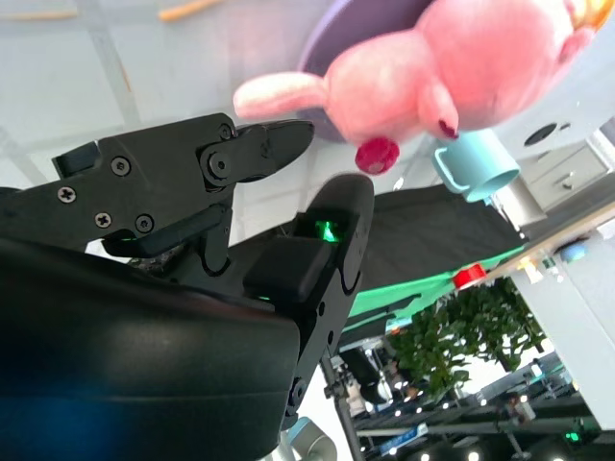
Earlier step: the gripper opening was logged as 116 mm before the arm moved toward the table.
Give me the difference in range between the surface at <584, 109> and the surface at <245, 108>, the first being farther. A rough figure will do.
418 mm
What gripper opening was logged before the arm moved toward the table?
The logged gripper opening was 116 mm.
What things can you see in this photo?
There is a black gripper, a pink stuffed toy, a purple container, a light blue mug, a small red object and a green plant.
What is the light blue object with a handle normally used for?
Holding drinks
How far away does the surface at <503, 231> sit from the point where this was shot? A rough figure will do.
1191 mm
Depth to the doll at <452, 77>, please. A rough figure will do.
263 mm
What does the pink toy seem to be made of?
Soft plush fabric
